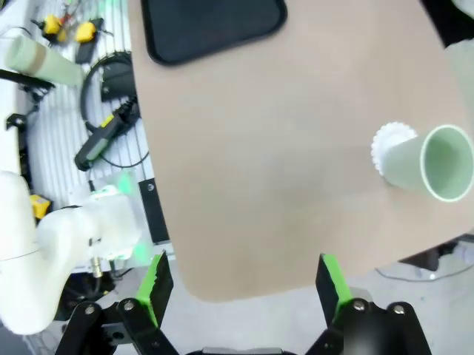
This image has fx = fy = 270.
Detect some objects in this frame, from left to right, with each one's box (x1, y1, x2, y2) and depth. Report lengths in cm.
1. black tray: [141, 0, 287, 65], 43.4 cm
2. white scalloped coaster: [371, 122, 418, 176], 38.9 cm
3. light green cup: [381, 125, 474, 202], 29.6 cm

